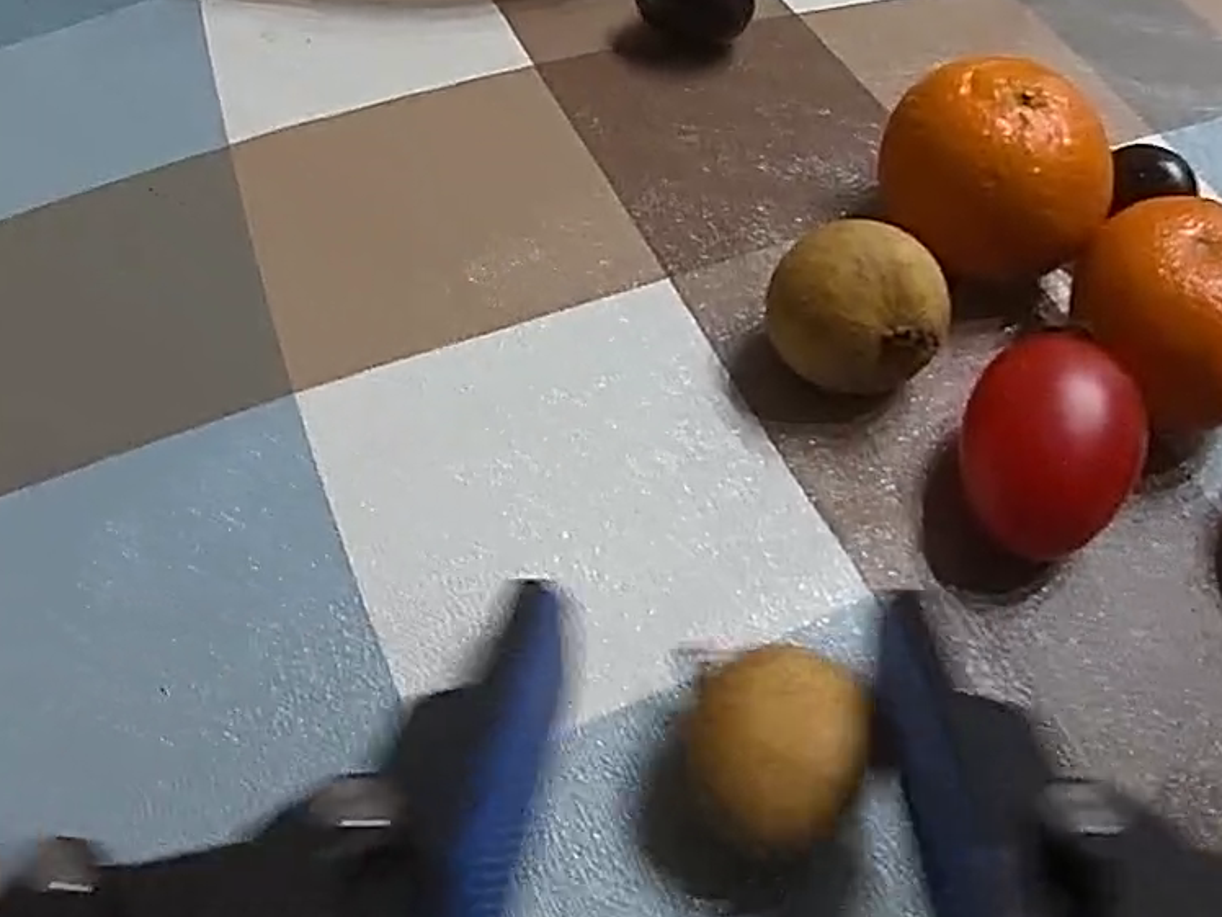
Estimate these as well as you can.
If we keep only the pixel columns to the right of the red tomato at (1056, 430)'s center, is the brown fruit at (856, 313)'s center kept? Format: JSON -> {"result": "no"}
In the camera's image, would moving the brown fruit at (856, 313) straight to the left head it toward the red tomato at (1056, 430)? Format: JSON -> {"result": "no"}
